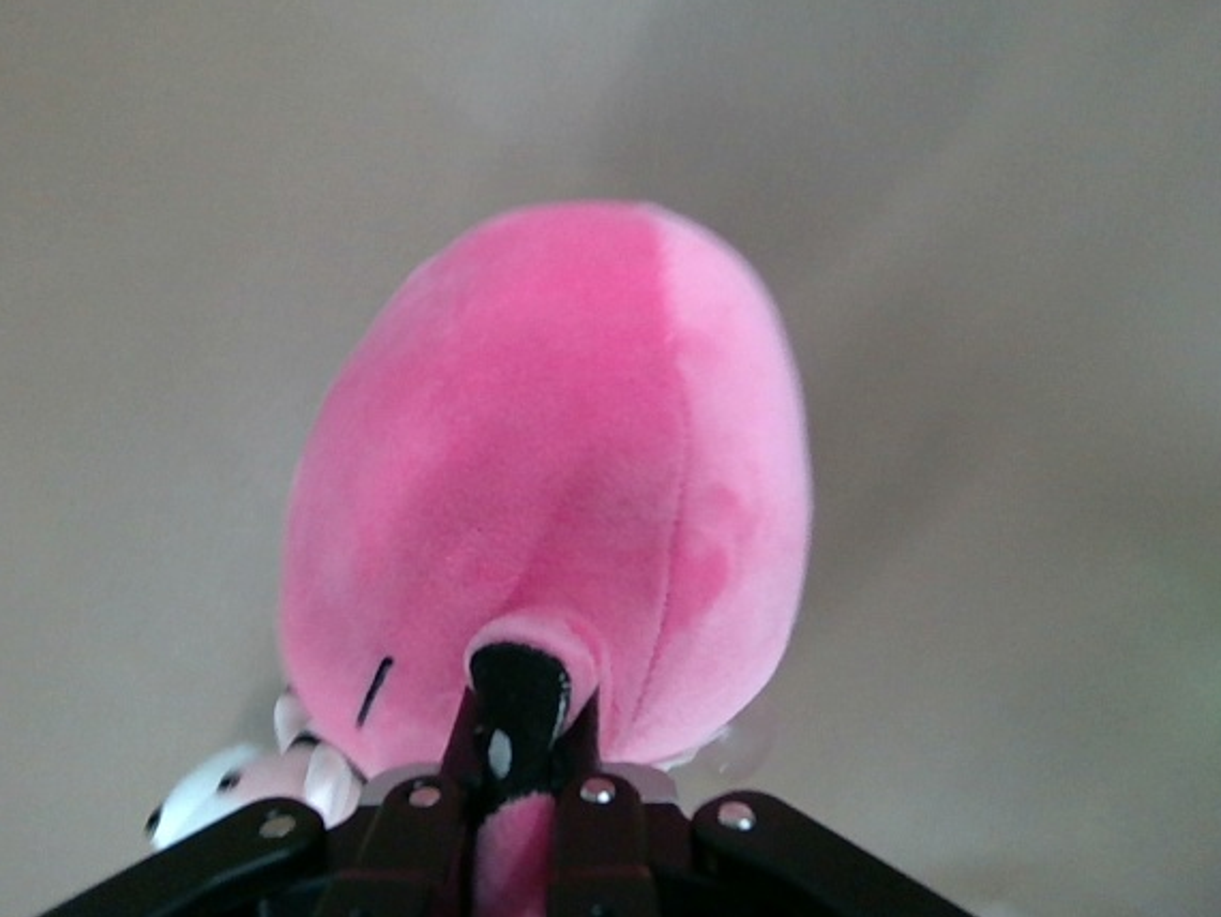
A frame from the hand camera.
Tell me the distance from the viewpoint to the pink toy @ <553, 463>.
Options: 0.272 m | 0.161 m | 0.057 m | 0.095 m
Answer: 0.161 m
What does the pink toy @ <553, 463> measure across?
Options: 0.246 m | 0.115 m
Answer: 0.115 m
